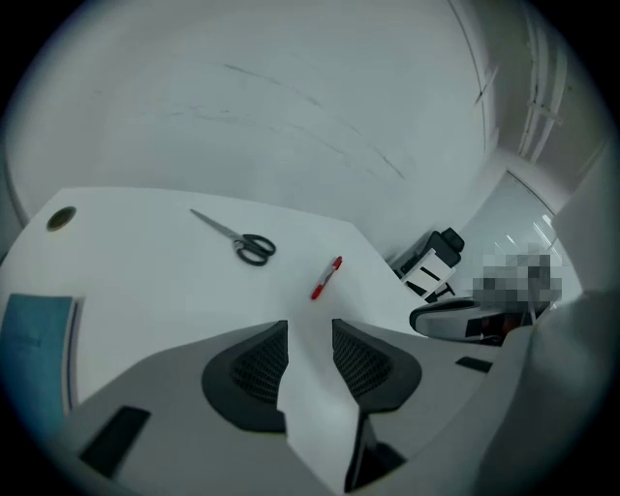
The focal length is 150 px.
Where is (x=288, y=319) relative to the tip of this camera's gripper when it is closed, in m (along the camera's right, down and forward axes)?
(-0.034, 0.034, 0.061)

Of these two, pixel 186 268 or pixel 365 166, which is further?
pixel 365 166

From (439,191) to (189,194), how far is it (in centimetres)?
167.7

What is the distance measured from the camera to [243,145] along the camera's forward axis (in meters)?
0.39

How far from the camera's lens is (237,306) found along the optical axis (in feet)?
0.50

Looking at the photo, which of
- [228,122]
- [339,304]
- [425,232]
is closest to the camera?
[339,304]

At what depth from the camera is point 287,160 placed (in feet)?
1.56

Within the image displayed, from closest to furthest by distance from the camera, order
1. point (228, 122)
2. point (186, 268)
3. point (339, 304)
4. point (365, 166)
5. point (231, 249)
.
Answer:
1. point (186, 268)
2. point (231, 249)
3. point (339, 304)
4. point (228, 122)
5. point (365, 166)

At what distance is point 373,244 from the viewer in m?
1.20

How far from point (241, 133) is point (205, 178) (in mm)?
189

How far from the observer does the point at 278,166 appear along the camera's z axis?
47.9 centimetres

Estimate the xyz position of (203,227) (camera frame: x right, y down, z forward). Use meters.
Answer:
(-0.172, -0.036, 0.207)

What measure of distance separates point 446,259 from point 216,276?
7.221ft

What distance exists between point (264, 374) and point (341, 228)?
17.36 inches

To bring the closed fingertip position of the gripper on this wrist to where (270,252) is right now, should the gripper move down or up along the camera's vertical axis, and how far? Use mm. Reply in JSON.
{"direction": "up", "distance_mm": 49}

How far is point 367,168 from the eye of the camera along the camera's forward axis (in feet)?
2.04

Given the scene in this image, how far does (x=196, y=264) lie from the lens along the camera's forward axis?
0.523ft

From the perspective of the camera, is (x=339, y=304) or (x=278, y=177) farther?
(x=278, y=177)

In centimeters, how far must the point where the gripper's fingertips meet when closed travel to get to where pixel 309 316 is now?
8.6

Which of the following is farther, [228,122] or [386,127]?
[386,127]

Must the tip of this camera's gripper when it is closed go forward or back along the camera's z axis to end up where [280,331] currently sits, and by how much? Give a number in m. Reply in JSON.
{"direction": "back", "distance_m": 0.020}

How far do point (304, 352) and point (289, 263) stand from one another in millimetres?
137

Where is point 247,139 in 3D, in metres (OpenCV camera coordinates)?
(-0.194, -0.346, 0.374)

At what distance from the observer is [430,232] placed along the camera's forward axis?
5.271 ft

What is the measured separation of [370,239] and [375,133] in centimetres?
77.4

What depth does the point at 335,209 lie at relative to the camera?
74.6 cm

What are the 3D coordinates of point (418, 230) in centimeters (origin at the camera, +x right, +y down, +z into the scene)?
(121.7, -21.5, 140.3)
